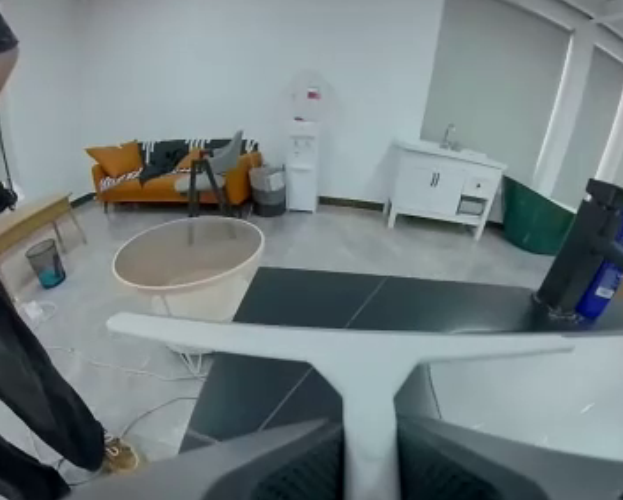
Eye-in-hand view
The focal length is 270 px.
**the surface at <173, 128> further from lens than the surface at <465, 299>
True or false?**
True.

**between the surface at <195, 69> and the surface at <184, 223> which is further from camera**
Depth comparison of the surface at <195, 69> and the surface at <184, 223>: the farther is the surface at <195, 69>.

**I'd like the distance from the camera to the surface at <136, 174>.**
Relative to the camera, the surface at <136, 174> sits at a depth of 2.41 m.

